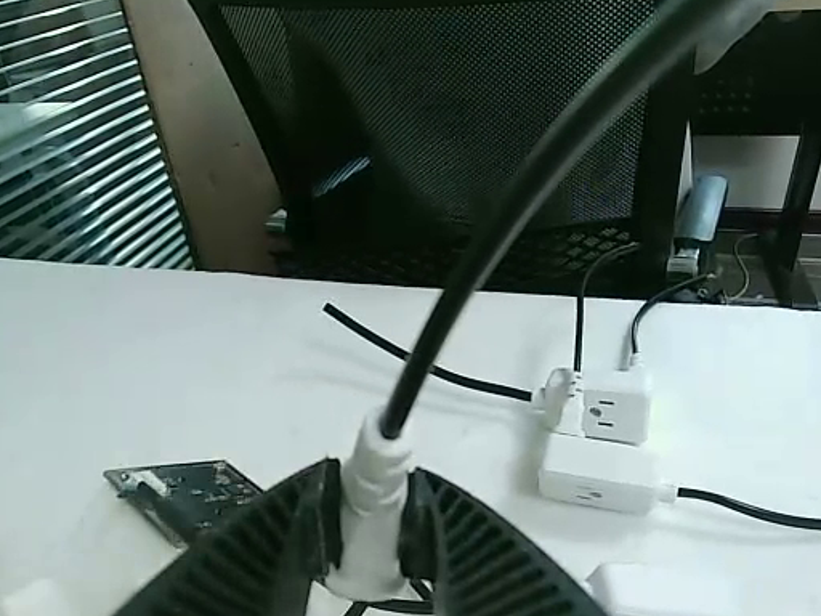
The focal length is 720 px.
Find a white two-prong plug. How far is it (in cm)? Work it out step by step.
Pixel: (376, 454)
Endpoints: (343, 502), (405, 504)
Size in pixels = √((405 - 343)² + (504 - 502)²) = 62 px
Actual size ≈ 1.1 cm
Depth = focal length · actual size / size in pixels = 720 · 1.1 / 62 = 12.8 cm
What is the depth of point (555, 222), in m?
0.730
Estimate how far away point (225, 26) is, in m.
0.715
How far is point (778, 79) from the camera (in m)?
1.698
